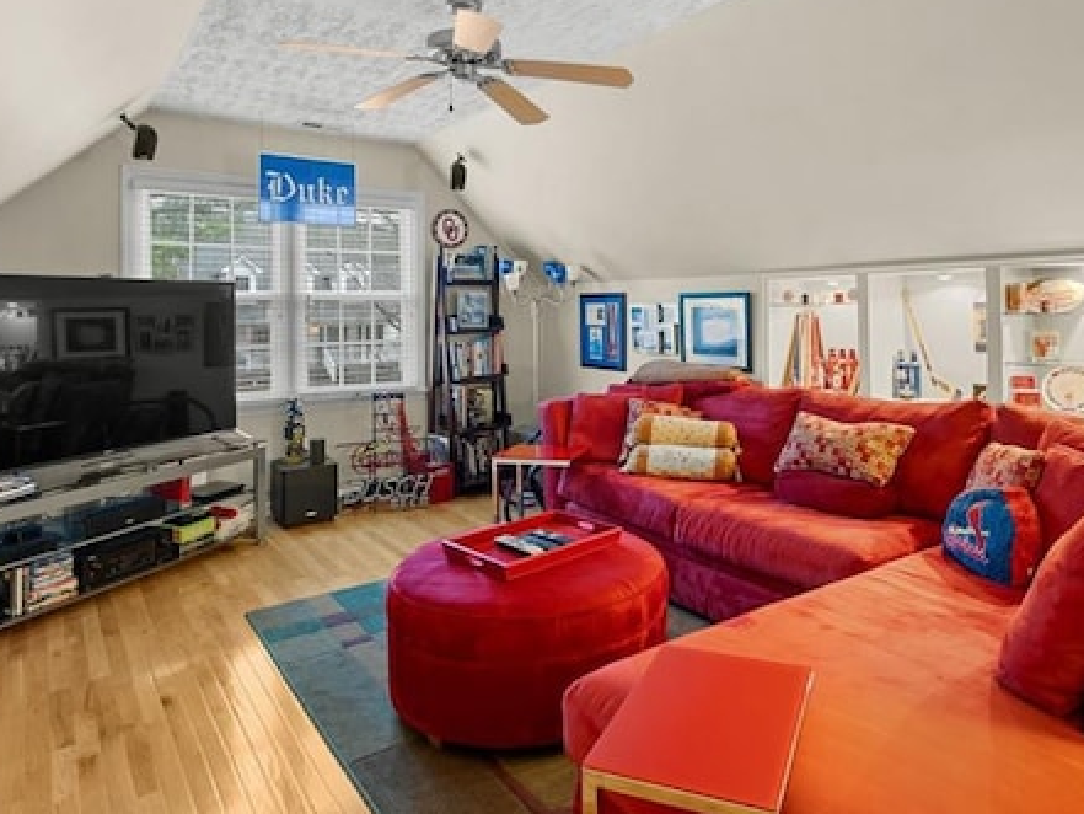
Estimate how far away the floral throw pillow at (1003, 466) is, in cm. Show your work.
Opposite edges: (972, 466), (1040, 466)
Real size ~ 25.0 cm
Size in the image = 1040 - 972 = 68 px
Focal length ~ 740 px
Depth = focal length * real size / size in the image = 740 * 25.0 / 68 = 272.1 cm
